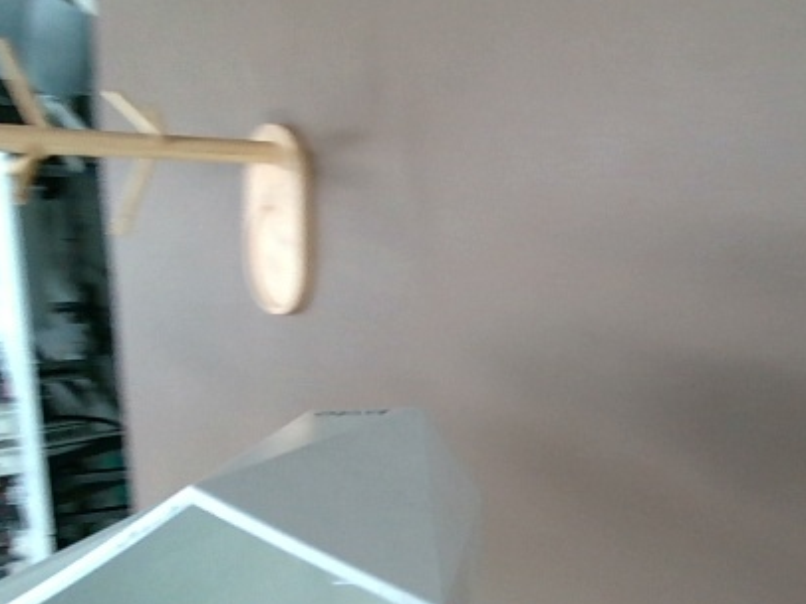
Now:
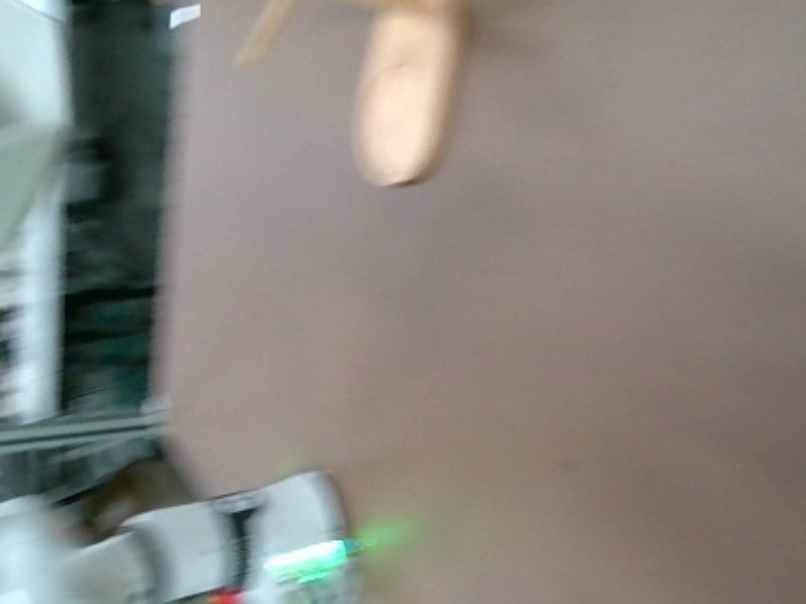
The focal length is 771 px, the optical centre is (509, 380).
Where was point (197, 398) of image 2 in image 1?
hidden
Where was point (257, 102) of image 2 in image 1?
[172, 255]
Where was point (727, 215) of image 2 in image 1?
[536, 302]
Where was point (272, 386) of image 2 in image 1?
hidden
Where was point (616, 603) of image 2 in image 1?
out of view
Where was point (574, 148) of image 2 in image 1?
[412, 260]
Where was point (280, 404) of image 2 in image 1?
hidden
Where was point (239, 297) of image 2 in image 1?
[187, 436]
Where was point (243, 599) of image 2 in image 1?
out of view
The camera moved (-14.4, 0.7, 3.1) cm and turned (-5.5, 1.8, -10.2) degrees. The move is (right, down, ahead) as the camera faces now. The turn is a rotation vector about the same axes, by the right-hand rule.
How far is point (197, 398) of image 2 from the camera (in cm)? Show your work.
Match in image 1: hidden, so can't triangulate
Estimated depth ≈ 142.1 cm
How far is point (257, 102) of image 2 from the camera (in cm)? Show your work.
Match in image 1: (172, 255)
Lens distortion: small
Corrected for the turn = (172, 255) rotated by (5.5, -1.8, 10.2) degrees = (170, 113)
Disparity in x = 170 − 257 = -87 px
Pixels from centre = 170 − 509 = -339 px
Depth = (focal length × move right − pixels from centre × move ahead) / disparity = (771 × (-14.4) − (-339) × 3.1) / (-87) = (-11102.4 − (-1050.9)) / (-87) = -10051.5 / (-87) = 115.5 cm
